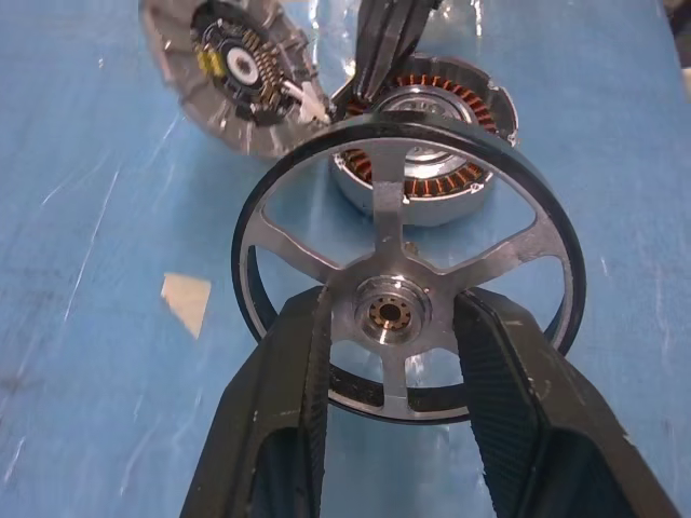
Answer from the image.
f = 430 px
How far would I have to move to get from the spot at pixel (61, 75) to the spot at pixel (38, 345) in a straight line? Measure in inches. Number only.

6.7

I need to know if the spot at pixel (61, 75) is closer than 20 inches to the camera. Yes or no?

Yes.

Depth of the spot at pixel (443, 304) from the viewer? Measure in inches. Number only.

3.7

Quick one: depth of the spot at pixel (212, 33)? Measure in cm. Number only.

16.4

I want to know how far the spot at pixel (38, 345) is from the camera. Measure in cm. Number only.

20.3

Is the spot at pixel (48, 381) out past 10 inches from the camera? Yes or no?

No.

